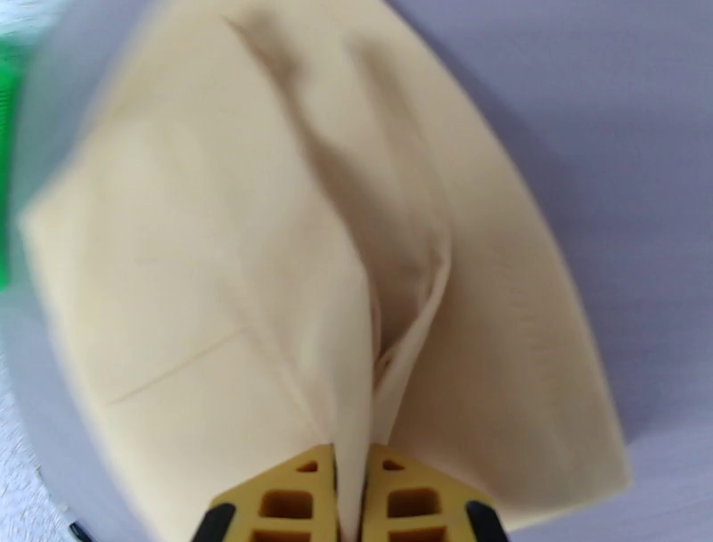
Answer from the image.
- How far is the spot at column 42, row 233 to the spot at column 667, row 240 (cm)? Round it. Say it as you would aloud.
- Thirty-five centimetres
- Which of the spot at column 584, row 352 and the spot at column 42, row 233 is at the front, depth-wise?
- The spot at column 584, row 352
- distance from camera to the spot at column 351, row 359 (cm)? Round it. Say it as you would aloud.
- Ten centimetres
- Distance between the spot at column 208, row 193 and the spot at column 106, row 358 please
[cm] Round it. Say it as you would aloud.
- Twelve centimetres
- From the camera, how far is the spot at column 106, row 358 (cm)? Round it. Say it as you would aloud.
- Seventeen centimetres
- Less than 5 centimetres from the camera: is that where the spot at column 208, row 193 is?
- No
